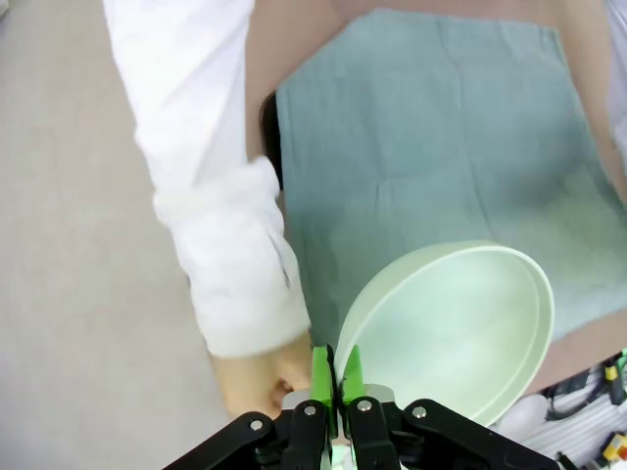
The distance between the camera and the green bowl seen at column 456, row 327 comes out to 16.6 centimeters.
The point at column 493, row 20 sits 34.3 centimeters from the camera.
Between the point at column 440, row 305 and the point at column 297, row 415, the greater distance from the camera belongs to the point at column 440, row 305.
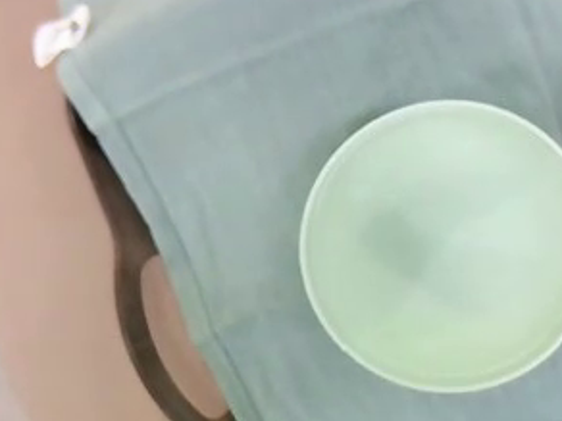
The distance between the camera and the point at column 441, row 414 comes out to 32.1 centimeters.
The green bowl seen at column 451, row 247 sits 30.1 centimeters from the camera.
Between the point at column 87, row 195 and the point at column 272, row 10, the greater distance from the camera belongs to the point at column 87, row 195.
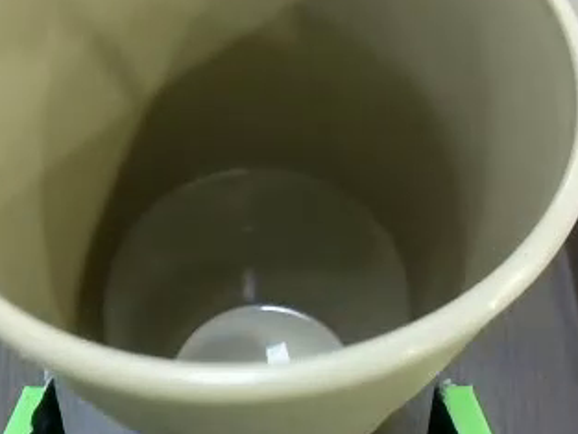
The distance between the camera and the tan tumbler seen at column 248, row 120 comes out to 14.6 centimeters.
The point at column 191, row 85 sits 13.3 centimeters from the camera.
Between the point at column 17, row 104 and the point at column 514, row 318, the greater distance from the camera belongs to the point at column 514, row 318.
